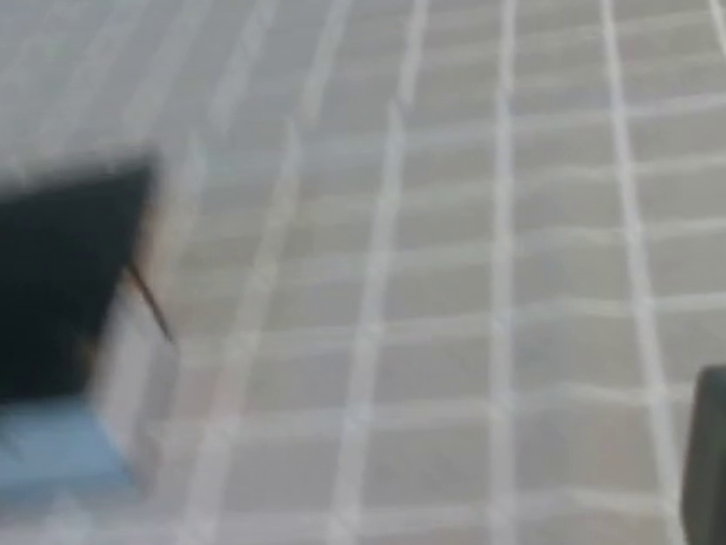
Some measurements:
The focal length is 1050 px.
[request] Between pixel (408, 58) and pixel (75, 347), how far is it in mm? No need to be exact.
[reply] 277 millimetres.
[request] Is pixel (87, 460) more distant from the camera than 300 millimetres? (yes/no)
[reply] Yes.
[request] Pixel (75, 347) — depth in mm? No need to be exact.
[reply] 369 millimetres.
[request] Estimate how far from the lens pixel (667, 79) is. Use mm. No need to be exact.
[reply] 491 millimetres.
